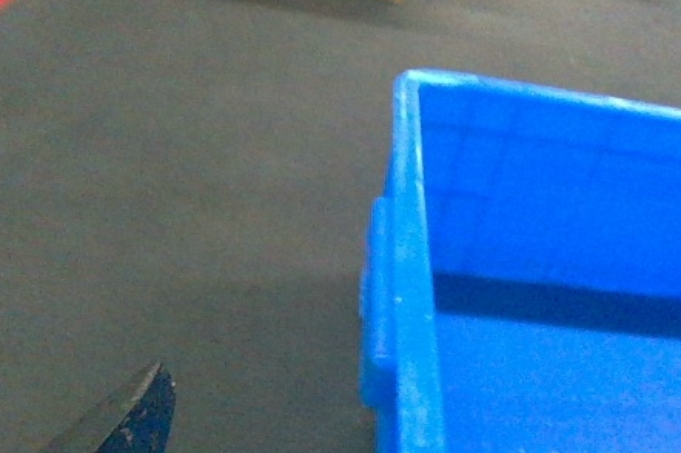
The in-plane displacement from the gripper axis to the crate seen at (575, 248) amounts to 143 millimetres to the right and 180 millimetres down.
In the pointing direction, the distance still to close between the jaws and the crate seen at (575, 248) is 346 millimetres.
